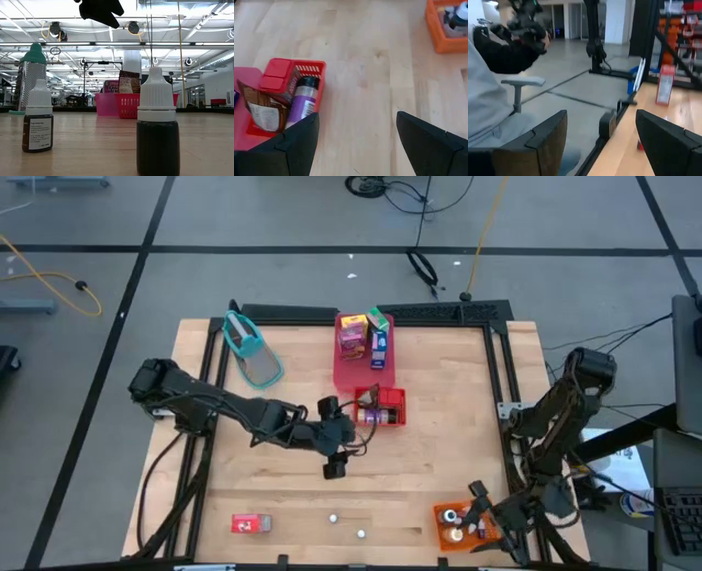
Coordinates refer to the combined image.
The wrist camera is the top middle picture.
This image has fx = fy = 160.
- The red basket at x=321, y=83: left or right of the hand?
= left
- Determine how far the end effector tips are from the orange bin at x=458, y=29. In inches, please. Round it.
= 12
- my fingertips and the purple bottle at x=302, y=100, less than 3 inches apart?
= no
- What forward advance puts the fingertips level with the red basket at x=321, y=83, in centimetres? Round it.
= 17
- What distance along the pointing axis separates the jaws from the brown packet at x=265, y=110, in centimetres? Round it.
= 12
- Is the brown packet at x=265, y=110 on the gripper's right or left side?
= left
